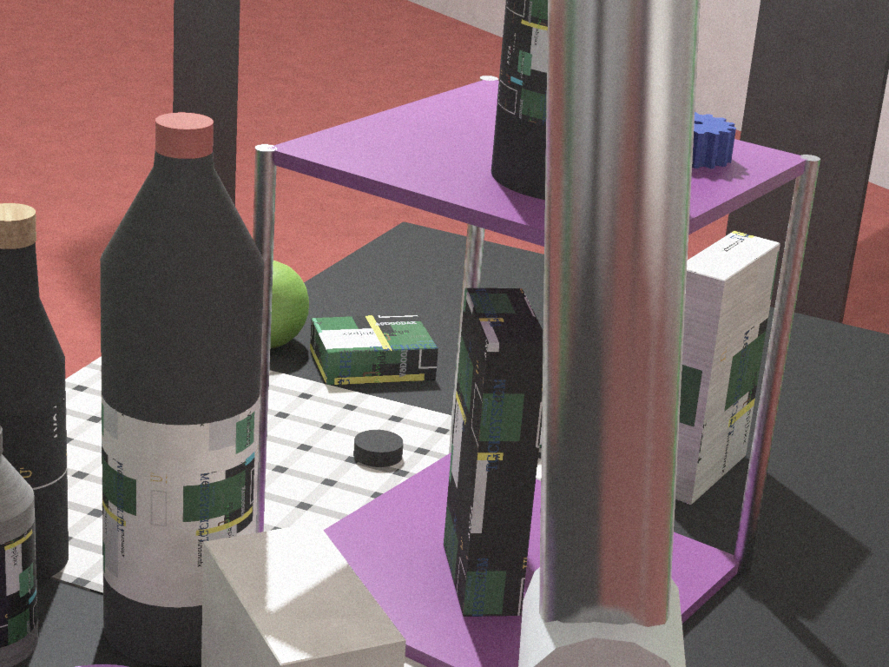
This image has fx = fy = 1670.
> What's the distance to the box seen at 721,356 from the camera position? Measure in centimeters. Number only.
115.0
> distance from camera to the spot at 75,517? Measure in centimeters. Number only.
110.3
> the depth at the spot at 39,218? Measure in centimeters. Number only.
361.9
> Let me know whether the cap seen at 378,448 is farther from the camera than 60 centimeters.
yes
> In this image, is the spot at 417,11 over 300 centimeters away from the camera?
yes
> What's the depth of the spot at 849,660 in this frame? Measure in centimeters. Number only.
101.7
